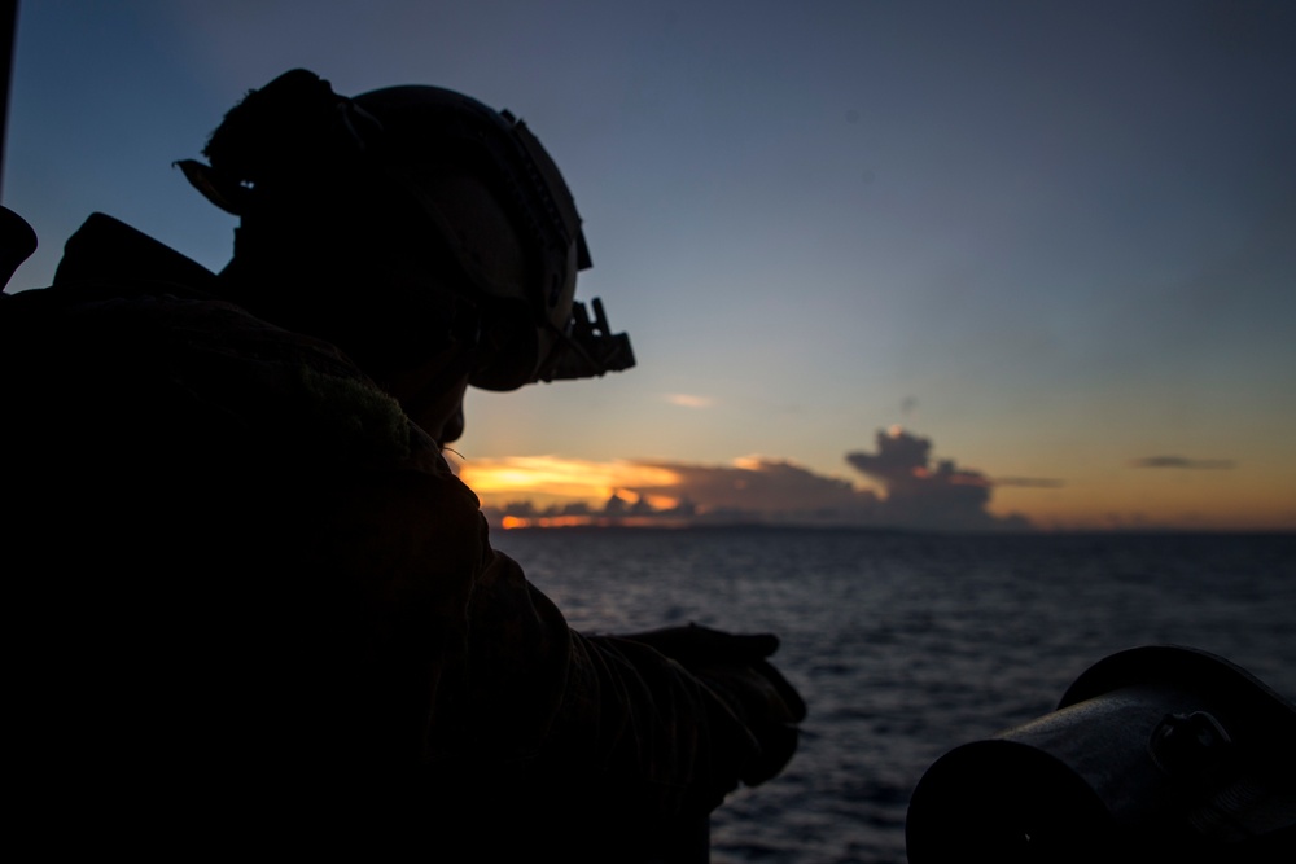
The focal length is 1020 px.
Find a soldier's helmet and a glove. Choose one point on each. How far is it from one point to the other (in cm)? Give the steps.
Soldier's helmet: pixel (442, 202), depth ≈ 72.7 cm
Glove: pixel (740, 688), depth ≈ 65.4 cm
Offset in the image plane ≈ 38.7 cm
Depth offset = 72.7 - 65.4 = 7.3 cm
Distance = √(offset in the image plane² + depth offset²) = √(38.7² + 7.3²) = 39.4 cm
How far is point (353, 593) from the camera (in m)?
0.427
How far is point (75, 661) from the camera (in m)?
0.407
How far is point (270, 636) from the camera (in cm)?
41.6
